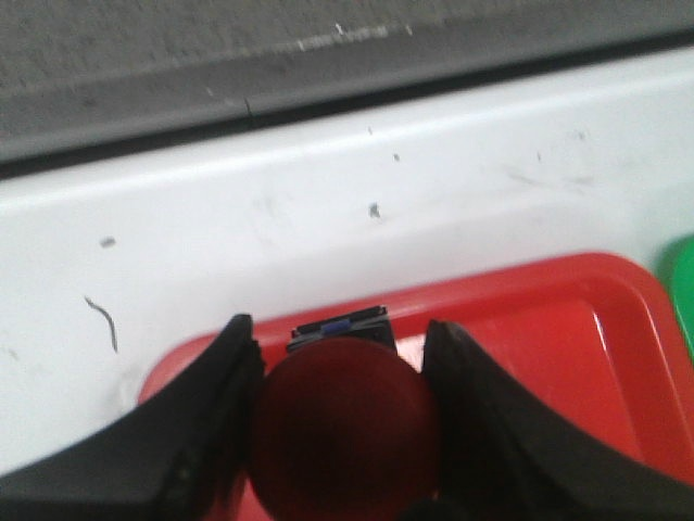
Estimate how far from the lens the point at (605, 56) is. Give it in cm. Leave out the unit.
32.5

What's the depth to the point at (81, 346), in cm? Leave out the unit.
28.5

Say whether the point at (401, 164) sits closer to the lens than the red button at (345, 429) does.
Nope

the camera and the red tray at (565, 315) more than 40 cm apart?
Nope

Tell me how far it is between the red tray at (565, 315) and the red button at (345, 429). Give it in cm. Leave out the unit.
22.7

Work out how far the point at (214, 465) is from the camera's viewpoint. Give it in cm. Leave out the unit.
8.1

Guess how far the point at (405, 256) is from the lens. Give it in cm. Leave out the unit.
29.6

How far is the point at (645, 389) from me, looking through this camera, in cm? Leave out the unit.
27.3

